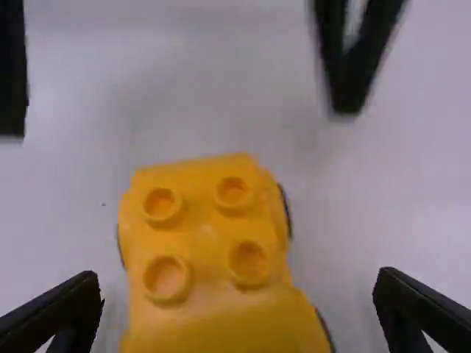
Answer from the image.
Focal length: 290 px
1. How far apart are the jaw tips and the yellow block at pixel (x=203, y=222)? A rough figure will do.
3 centimeters
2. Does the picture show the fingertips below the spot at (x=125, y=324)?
no
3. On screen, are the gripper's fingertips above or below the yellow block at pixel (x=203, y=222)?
below
